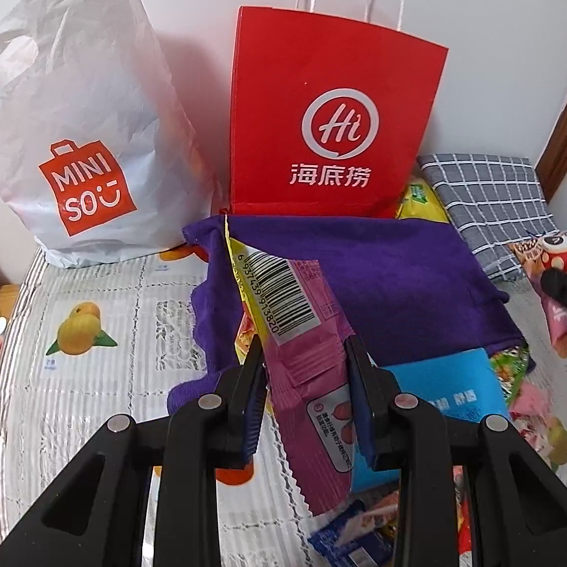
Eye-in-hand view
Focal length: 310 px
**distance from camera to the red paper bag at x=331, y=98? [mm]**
273 millimetres

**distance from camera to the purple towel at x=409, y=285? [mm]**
358 millimetres

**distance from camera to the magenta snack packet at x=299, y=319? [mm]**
102 millimetres

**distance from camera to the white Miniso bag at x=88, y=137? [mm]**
198 millimetres

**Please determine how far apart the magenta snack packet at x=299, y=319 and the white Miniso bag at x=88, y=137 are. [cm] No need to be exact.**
25 centimetres

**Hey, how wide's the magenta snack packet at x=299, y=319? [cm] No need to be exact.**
3 centimetres

